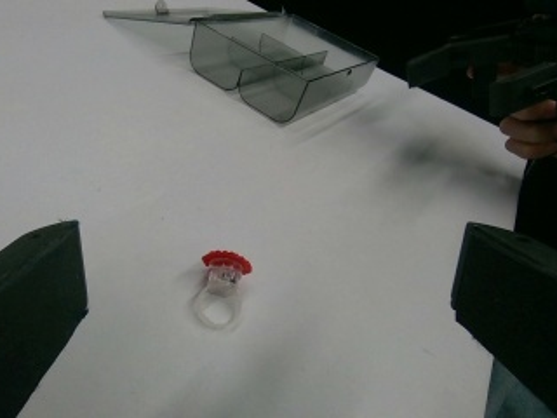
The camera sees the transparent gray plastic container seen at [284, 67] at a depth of 305 millimetres.
